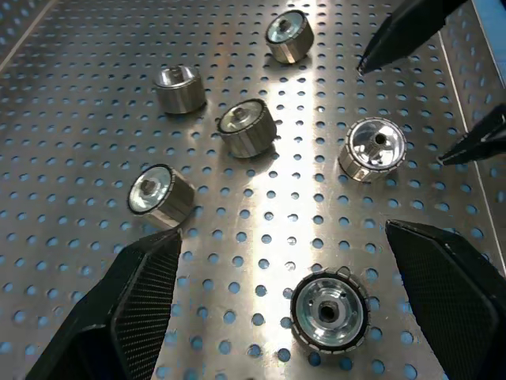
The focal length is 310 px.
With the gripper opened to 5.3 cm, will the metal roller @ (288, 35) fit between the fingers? Yes.
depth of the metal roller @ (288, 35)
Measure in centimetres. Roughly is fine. It's 25 cm away.
